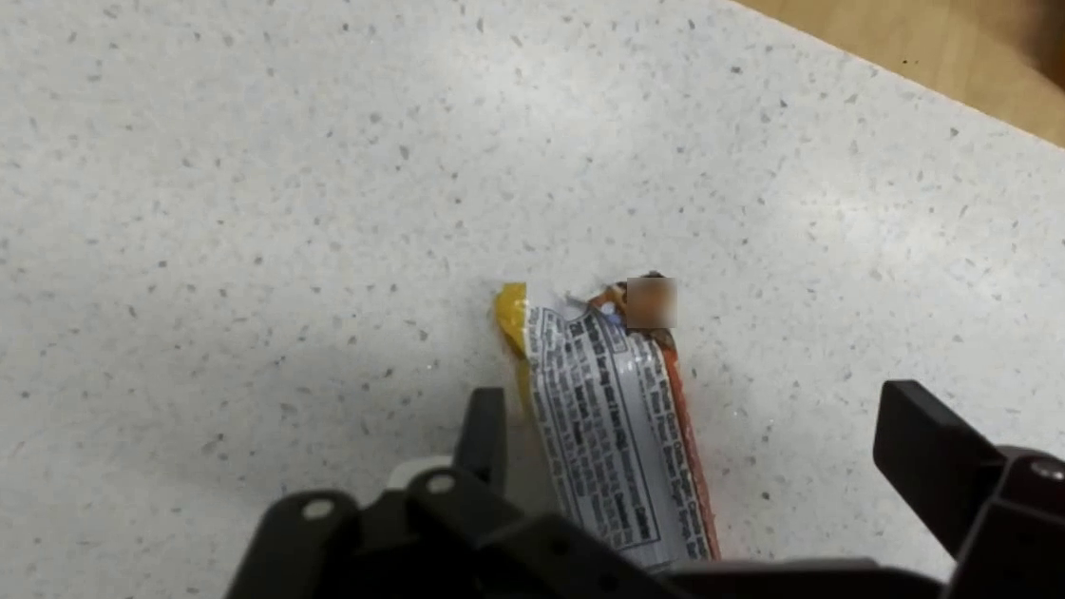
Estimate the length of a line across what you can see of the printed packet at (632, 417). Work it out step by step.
Real size ≈ 3.8 cm
Endpoints: (539, 433), (686, 409)
Size in the image = √((686 - 539)² + (433 - 409)²) = 149 px
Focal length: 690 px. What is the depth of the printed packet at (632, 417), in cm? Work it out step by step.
Distance = focal length × real size / size in the image = 690 × 3.8 / 149 = 17.6 cm
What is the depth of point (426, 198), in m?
0.196
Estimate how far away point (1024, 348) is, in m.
0.206
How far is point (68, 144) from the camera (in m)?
0.191
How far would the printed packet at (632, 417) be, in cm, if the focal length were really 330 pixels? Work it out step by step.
Distance = focal length × real size / size in the image = 330 × 3.8 / 149 = 8.4 cm
